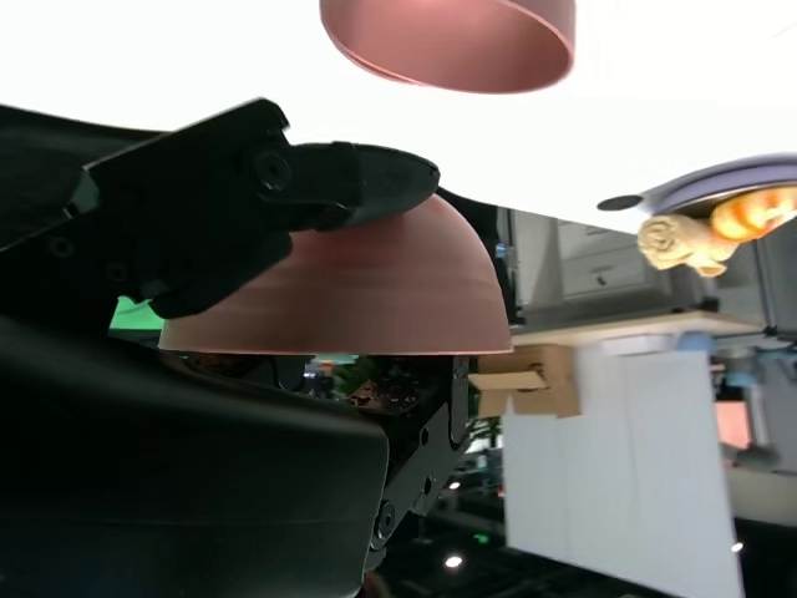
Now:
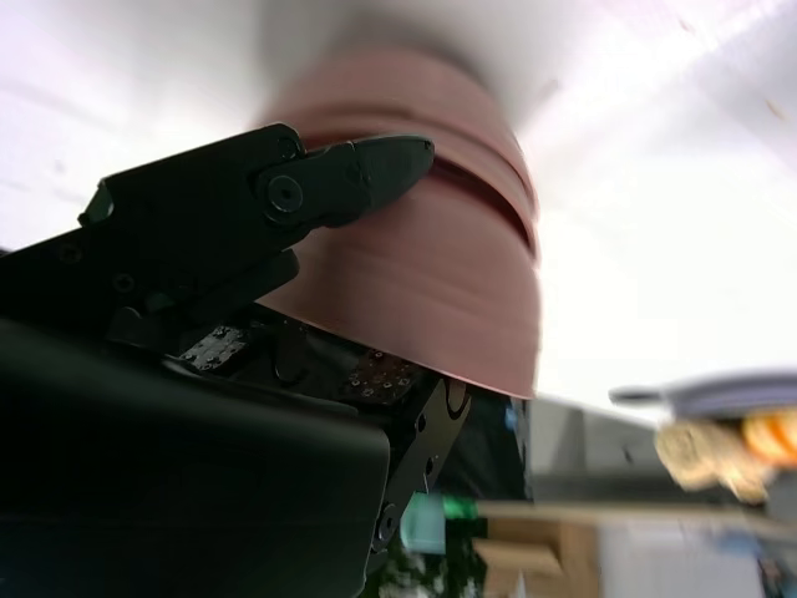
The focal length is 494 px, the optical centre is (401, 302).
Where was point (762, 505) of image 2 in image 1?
[716, 302]
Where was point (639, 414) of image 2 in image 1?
[621, 218]
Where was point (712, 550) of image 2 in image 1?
[673, 349]
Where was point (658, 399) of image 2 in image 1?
[640, 200]
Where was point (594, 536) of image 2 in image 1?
[571, 353]
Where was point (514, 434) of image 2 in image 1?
[504, 262]
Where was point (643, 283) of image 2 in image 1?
[636, 77]
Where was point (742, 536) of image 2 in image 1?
[698, 334]
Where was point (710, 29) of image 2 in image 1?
out of view
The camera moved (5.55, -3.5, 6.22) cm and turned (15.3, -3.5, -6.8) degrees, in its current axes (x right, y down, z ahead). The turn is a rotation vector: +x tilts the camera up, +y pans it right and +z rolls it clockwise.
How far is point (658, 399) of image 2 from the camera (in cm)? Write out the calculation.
Same point in image 1: (640, 200)
Lens distortion: small
With the camera's turn undone = (640, 200) rotated by (-15.3, 3.5, 6.8) degrees = (678, 363)
Parallax in y = 363 - 399 = -36 px
Pixels from centre = 363 - 302 = 61 px
Depth = (focal length * move down - pixels from centre * move ahead) / parallax = (494 * (-3.5) - 61 * 6.22) / (-36) = (-1729 - 379.42) / (-36) = -2108.42 / (-36) = 58.6 cm
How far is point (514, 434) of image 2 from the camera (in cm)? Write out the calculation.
Same point in image 1: (504, 262)
Lens distortion: small
With the camera's turn undone = (504, 262) rotated by (-15.3, 3.5, 6.8) degrees = (534, 410)
Parallax in y = 410 - 434 = -24 px
Pixels from centre = 410 - 302 = 108 px
Depth = (focal length * move down - pixels from centre * move ahead) / parallax = (494 * (-3.5) - 108 * 6.22) / (-24) = (-1729 - 671.76) / (-24) = -2400.76 / (-24) = 100.0 cm
